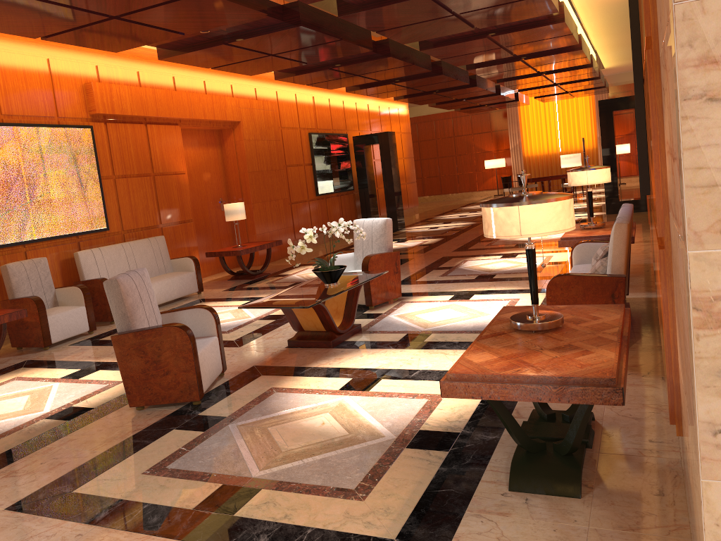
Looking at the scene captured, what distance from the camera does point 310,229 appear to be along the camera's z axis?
5.97 meters

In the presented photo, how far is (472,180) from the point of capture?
26.6 m

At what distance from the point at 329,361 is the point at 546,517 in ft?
9.09

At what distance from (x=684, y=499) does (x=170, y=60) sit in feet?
25.3

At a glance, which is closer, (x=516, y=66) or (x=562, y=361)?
(x=562, y=361)

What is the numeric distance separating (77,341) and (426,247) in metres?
6.55

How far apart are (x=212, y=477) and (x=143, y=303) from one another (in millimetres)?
1794

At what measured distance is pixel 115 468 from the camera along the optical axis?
3.53 m

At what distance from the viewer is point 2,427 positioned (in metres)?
4.46

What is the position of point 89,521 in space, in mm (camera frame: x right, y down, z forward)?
(-1290, 1315, 2973)

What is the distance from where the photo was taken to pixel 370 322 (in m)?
6.30

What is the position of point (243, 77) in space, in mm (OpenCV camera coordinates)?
(-2256, -3258, 12077)

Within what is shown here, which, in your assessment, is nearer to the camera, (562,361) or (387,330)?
(562,361)

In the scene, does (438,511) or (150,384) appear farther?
(150,384)

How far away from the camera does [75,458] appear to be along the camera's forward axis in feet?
12.3

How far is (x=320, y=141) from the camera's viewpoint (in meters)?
14.7

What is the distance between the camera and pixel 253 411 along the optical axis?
4197mm

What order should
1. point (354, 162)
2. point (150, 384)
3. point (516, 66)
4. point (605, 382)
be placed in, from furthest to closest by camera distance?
point (354, 162), point (516, 66), point (150, 384), point (605, 382)

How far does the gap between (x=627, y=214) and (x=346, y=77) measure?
24.6 ft

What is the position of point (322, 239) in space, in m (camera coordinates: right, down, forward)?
(-0.89, -0.15, 14.68)

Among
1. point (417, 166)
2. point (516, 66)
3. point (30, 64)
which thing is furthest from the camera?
point (417, 166)

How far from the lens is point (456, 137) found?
2660cm

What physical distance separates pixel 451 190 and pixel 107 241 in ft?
65.3
